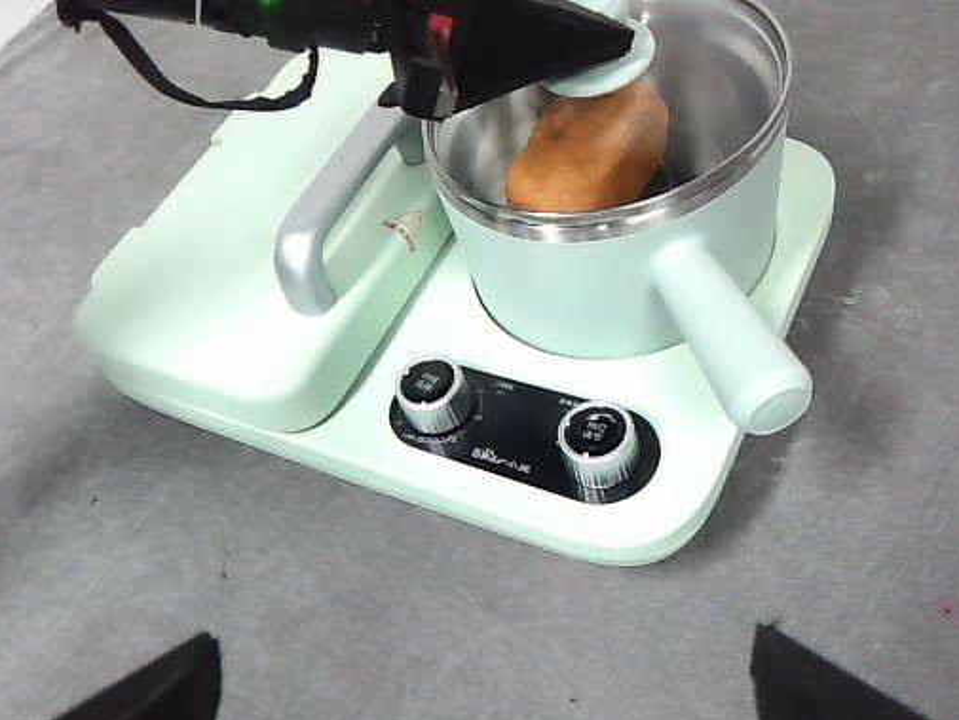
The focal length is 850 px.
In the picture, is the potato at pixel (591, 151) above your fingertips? Yes.
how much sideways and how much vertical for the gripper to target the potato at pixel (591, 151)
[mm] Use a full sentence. You point straight at the potato at pixel (591, 151) after moving 47 mm to the right and 60 mm up.
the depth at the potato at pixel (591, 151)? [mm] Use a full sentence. From the lens, the potato at pixel (591, 151) is about 372 mm away.
